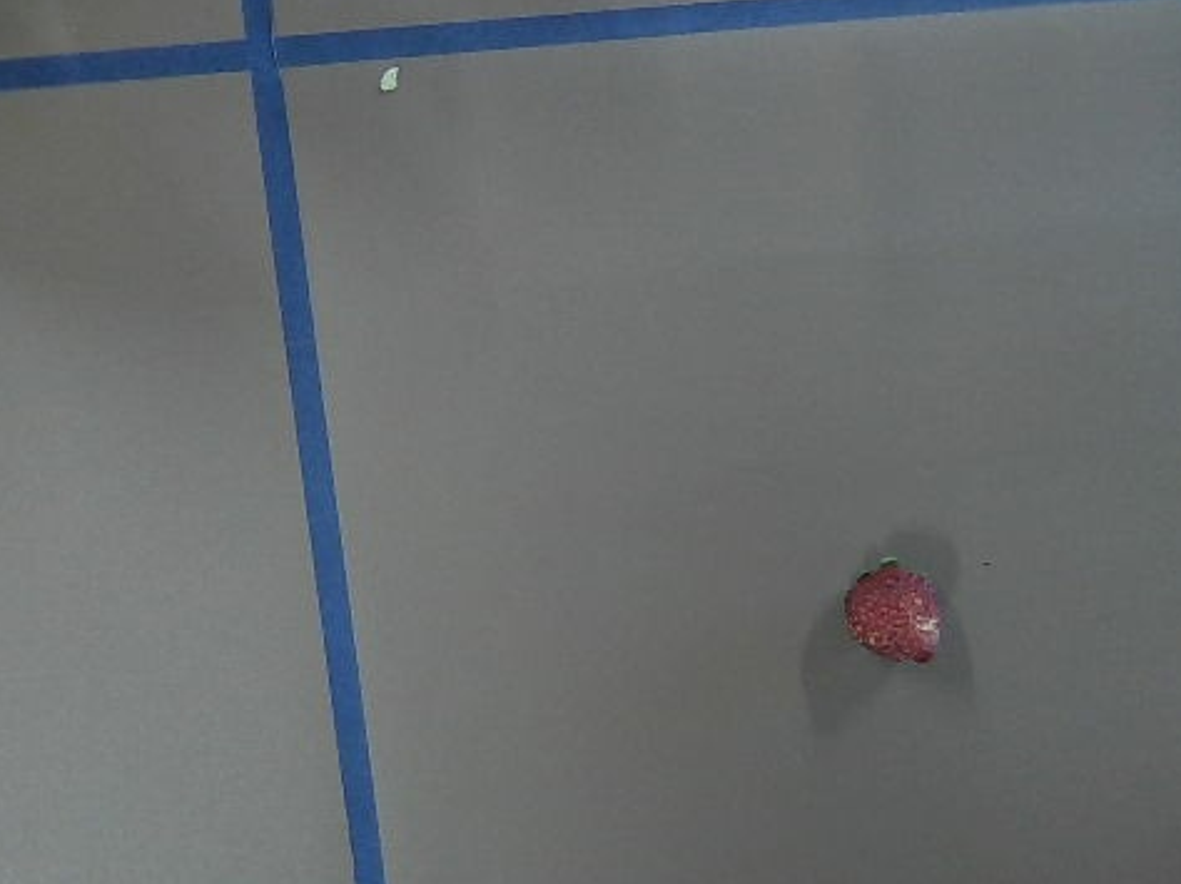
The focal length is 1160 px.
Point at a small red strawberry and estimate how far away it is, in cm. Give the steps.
Position in the image: (890, 606)
Edges: (853, 588), (937, 637)
Apparent size = sqrt((937 - 853)^2 + (637 - 588)^2) = 97 px
Real size: about 3.1 cm
Distance = focal length * real size / apparent size = 1160 * 3.1 / 97 = 37.1 cm
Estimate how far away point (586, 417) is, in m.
0.386
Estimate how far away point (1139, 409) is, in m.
0.408
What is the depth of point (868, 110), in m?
0.393
